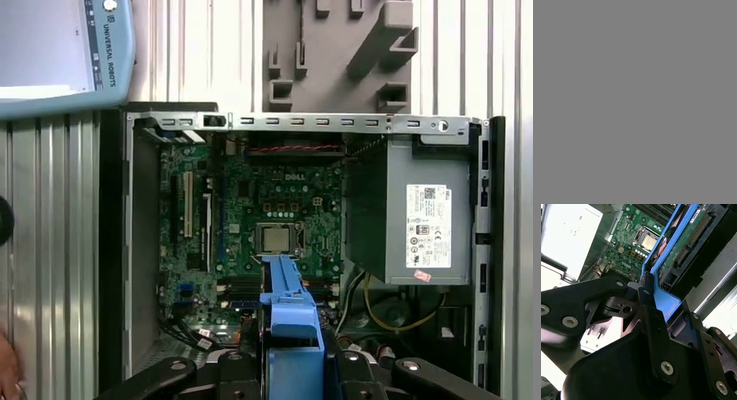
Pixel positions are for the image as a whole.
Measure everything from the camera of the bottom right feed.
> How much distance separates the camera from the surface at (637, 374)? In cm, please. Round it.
6 cm
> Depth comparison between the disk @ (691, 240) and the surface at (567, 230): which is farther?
the surface at (567, 230)
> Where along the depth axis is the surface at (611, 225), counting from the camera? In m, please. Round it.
0.38 m
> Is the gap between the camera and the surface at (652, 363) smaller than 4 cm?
no
